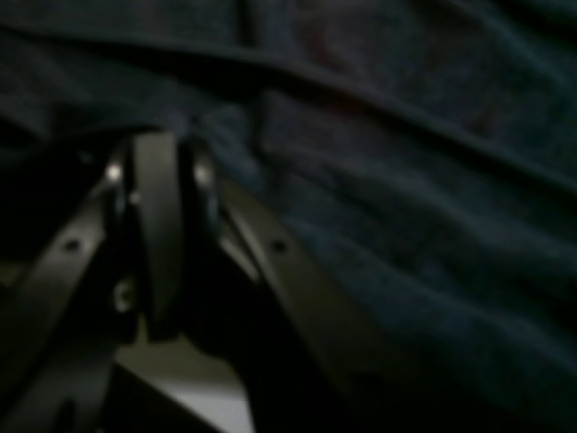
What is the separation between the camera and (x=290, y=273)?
0.075 m

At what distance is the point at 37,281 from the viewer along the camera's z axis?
6.6cm

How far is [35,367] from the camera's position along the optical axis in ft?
0.178

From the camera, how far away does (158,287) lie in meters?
0.093

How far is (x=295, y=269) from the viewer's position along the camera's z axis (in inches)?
3.00
